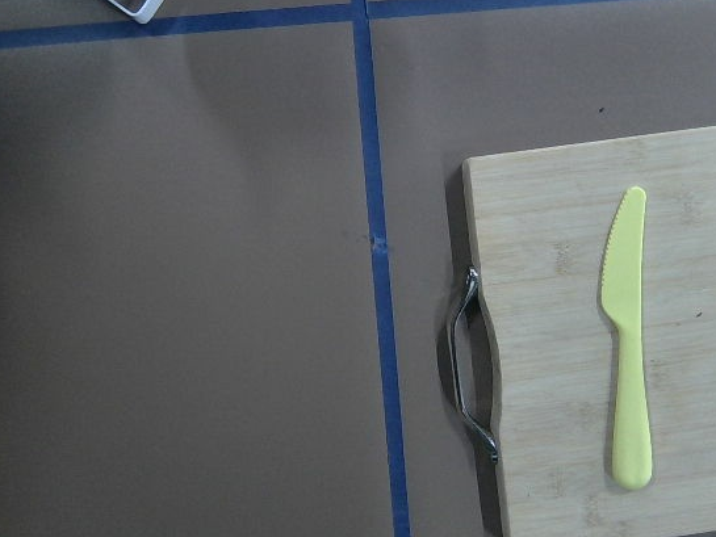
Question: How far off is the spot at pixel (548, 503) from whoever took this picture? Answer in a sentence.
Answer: The distance from the camera to the spot at pixel (548, 503) is 359mm.

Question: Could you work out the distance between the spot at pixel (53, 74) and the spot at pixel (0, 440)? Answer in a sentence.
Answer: The vector from the spot at pixel (53, 74) to the spot at pixel (0, 440) has a length of 216mm.

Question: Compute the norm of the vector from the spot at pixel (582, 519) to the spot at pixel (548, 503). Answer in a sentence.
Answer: The spot at pixel (582, 519) and the spot at pixel (548, 503) are 23mm apart.

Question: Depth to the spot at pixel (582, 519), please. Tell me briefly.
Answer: The depth of the spot at pixel (582, 519) is 360mm.

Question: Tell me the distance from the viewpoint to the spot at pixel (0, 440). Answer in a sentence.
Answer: Along the camera's viewing axis, the spot at pixel (0, 440) is 363mm out.

